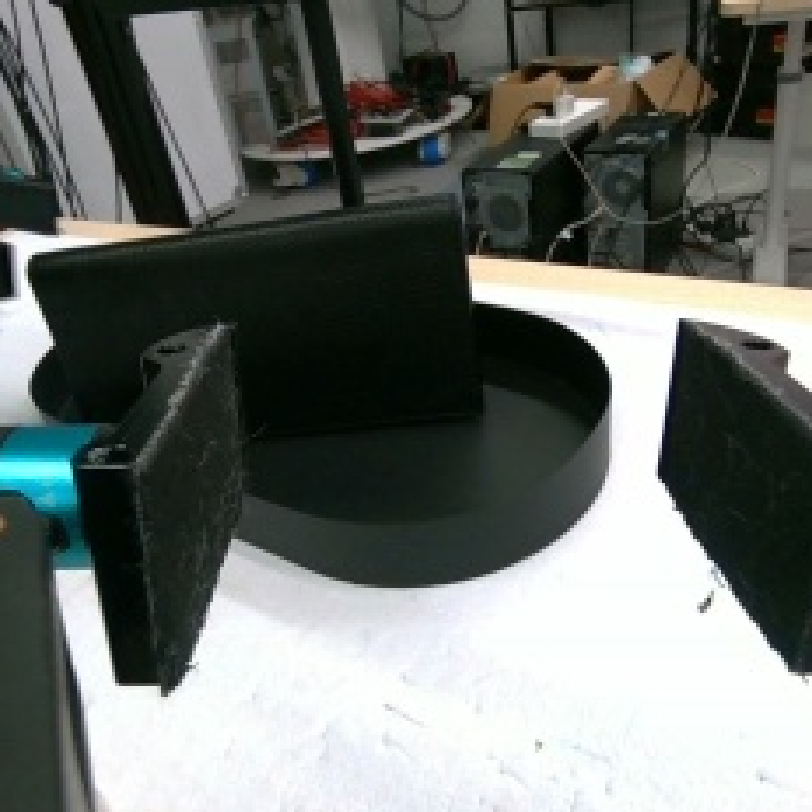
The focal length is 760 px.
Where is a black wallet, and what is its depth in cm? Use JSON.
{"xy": [337, 288], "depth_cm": 31.4}
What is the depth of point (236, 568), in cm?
28.4
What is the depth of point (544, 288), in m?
0.457
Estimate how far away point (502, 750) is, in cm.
20.7
